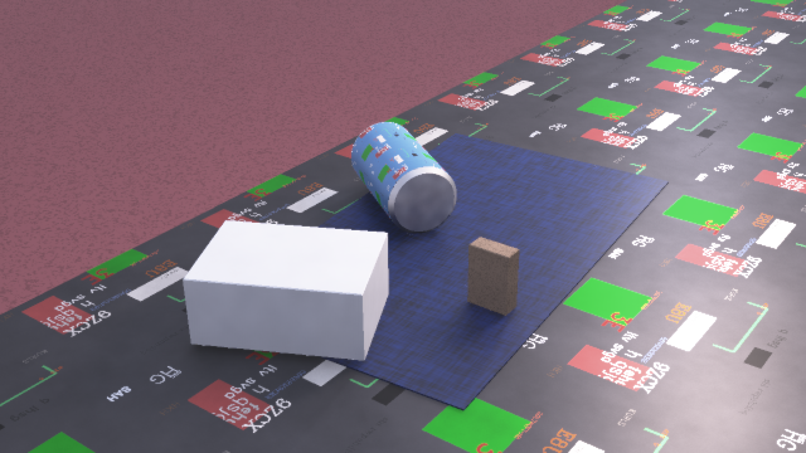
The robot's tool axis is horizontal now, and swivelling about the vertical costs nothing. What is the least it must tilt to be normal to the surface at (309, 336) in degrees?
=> 0
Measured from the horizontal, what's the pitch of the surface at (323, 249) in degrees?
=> 0
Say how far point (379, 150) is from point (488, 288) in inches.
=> 8.2
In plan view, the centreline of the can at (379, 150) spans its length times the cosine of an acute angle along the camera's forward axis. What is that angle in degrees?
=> 19
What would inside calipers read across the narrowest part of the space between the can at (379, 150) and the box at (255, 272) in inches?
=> 3.6
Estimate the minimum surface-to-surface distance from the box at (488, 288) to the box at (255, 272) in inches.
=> 2.6
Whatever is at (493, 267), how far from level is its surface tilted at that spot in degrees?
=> 90
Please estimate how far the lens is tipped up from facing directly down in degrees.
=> 62
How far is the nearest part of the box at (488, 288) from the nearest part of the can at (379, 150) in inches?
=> 4.3
